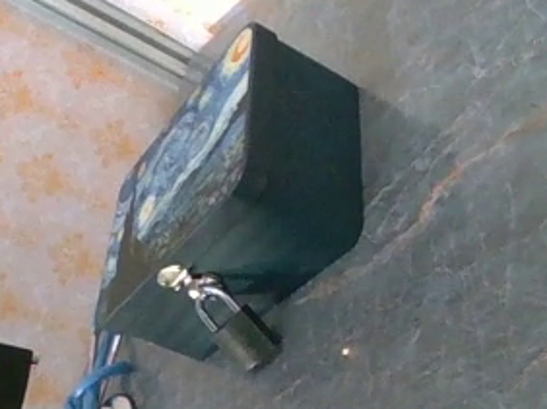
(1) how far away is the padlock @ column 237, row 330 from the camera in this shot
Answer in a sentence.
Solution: The z-distance from the camera to the padlock @ column 237, row 330 is 41.1 cm.
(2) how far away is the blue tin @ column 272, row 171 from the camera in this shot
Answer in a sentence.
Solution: The z-distance from the camera to the blue tin @ column 272, row 171 is 36.9 cm.
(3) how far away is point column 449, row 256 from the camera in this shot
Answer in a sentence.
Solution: The z-distance from the camera to point column 449, row 256 is 32.8 cm.
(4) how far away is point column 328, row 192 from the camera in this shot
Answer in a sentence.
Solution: The z-distance from the camera to point column 328, row 192 is 39.0 cm.
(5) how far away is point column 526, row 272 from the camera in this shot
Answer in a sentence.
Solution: The z-distance from the camera to point column 526, row 272 is 28.7 cm.
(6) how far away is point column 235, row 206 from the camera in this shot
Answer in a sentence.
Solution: The z-distance from the camera to point column 235, row 206 is 36.5 cm.
